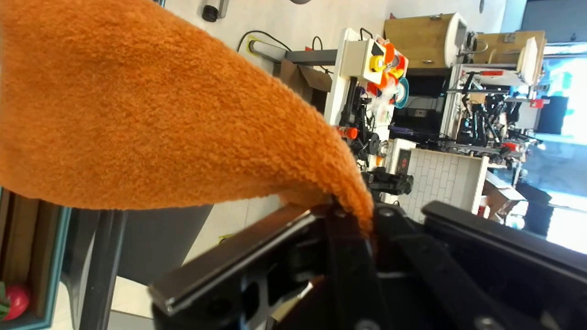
> What's the distance to the spot at pixel (34, 42) from the camera position?
approx. 5.3 in
> What's the distance from my viewpoint to the spot at pixel (176, 255)?
approx. 39.3 in
> How far off is the spot at pixel (340, 250) from whoever took this picture?
approx. 3.8 in
> The spot at pixel (225, 221) — depth?
approx. 70.9 in
> Find which of the spot at pixel (239, 265) and the spot at pixel (62, 103) lies farther from the camera.
the spot at pixel (62, 103)
> What's the range from the camera to the spot at pixel (155, 156)?
approx. 5.2 in
